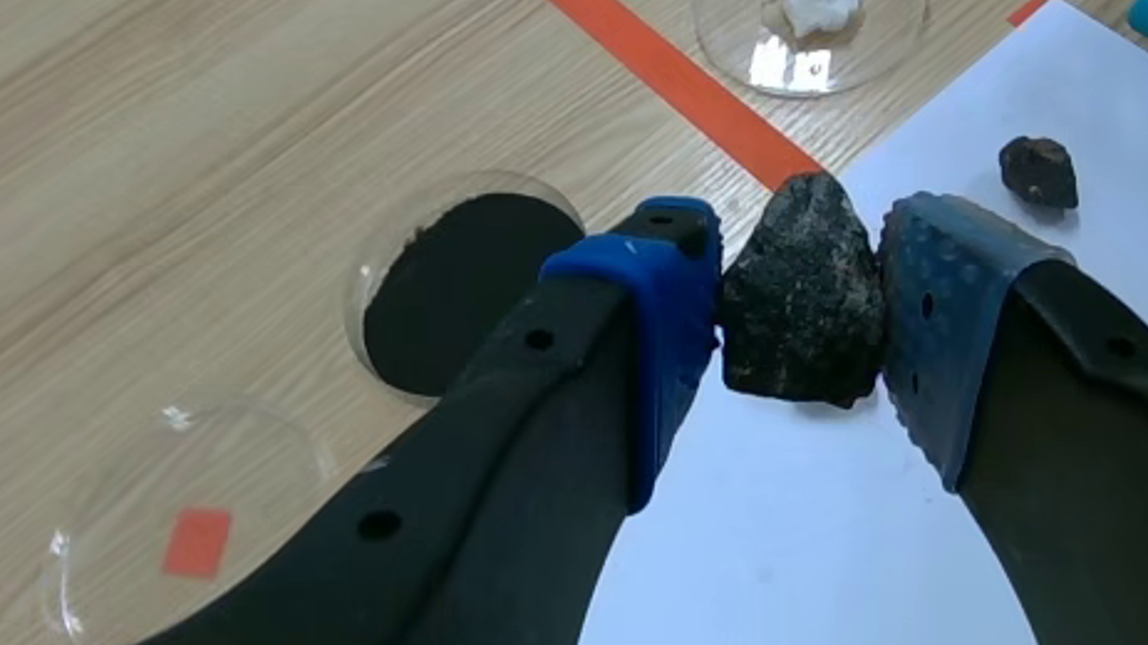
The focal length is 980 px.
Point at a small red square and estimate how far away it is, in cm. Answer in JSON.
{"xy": [199, 534], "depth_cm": 31.2}
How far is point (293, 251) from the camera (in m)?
0.365
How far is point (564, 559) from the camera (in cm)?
10.1
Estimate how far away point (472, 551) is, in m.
0.076
